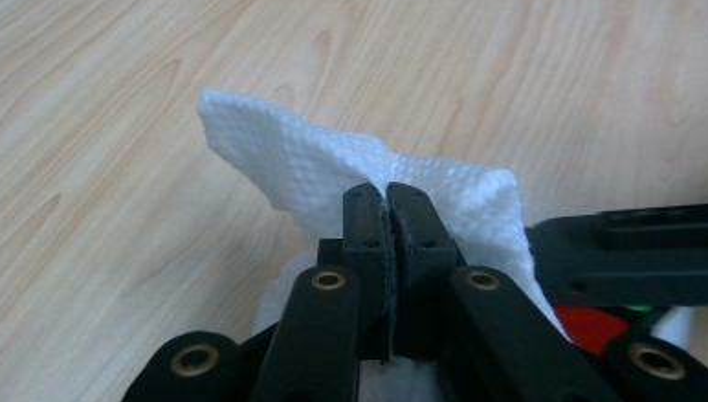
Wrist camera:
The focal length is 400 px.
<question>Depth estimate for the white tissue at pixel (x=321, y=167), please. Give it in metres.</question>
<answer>0.113 m.</answer>
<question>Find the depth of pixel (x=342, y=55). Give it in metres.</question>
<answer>0.247 m.</answer>
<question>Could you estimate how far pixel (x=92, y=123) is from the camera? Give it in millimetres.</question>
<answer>208 mm.</answer>
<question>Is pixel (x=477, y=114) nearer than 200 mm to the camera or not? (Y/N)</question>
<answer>N.</answer>
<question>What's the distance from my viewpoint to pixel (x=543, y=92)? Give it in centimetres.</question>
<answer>25.7 cm.</answer>
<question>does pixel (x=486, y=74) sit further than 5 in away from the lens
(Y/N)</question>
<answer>Y.</answer>
